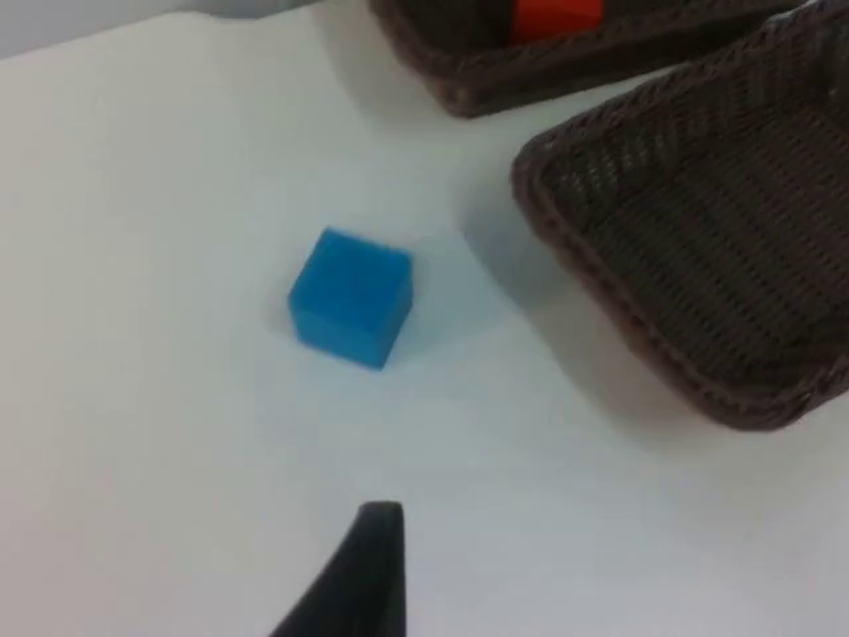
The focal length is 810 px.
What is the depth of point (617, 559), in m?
0.396
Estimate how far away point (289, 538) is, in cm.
39.5
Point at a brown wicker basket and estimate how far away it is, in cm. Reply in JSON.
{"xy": [453, 40], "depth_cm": 53.7}
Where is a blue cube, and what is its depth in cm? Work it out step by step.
Position in the image: (352, 292)
Endpoints: (331, 353), (370, 243)
Size in pixels = √((370 - 331)² + (353 - 243)²) = 117 px
Actual size ≈ 6.3 cm
Depth = focal length × actual size / size in pixels = 810 × 6.3 / 117 = 43.6 cm
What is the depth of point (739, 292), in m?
0.453
